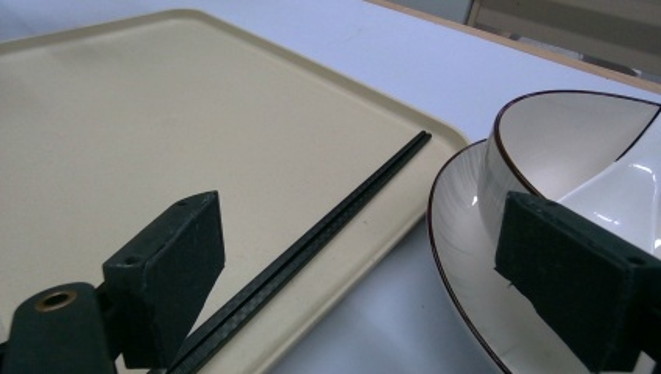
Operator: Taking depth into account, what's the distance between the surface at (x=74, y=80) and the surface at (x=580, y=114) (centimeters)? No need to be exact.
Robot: 36
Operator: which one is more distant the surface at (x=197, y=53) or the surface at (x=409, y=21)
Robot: surface at (x=409, y=21)
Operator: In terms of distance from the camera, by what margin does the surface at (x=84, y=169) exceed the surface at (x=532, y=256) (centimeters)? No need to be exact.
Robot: 13
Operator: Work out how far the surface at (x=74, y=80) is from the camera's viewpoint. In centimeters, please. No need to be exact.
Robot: 28
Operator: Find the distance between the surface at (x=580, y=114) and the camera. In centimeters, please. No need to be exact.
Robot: 16
